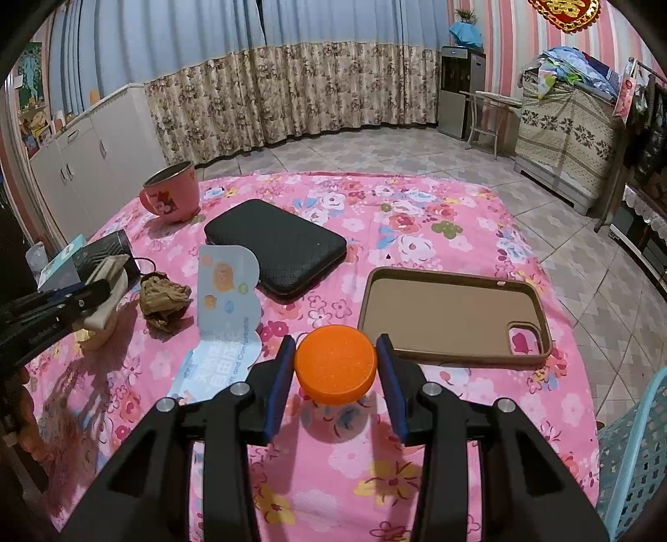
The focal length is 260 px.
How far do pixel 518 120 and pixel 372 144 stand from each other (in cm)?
141.1

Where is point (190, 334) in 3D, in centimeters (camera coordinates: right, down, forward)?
(-11.3, 4.8, 17.6)

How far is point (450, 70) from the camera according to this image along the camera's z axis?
1769 millimetres

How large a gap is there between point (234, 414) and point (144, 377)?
5.92 inches

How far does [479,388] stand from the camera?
13.0 centimetres

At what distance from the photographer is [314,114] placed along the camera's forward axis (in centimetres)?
201.3

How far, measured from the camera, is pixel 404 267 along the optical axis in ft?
0.688

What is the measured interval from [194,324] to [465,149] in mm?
2399

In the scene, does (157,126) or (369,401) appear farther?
(157,126)

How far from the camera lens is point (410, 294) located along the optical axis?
0.188 m

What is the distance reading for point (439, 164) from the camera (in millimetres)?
1580

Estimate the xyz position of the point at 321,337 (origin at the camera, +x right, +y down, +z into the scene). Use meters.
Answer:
(-0.006, 0.029, 0.116)

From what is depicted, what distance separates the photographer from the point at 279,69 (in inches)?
62.96

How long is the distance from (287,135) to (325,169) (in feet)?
2.858

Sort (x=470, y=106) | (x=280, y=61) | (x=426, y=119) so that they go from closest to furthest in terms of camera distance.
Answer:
(x=280, y=61) → (x=470, y=106) → (x=426, y=119)

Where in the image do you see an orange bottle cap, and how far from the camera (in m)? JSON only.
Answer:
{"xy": [336, 365], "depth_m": 0.105}

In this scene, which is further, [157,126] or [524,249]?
[157,126]

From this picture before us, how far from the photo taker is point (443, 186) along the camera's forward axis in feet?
1.025
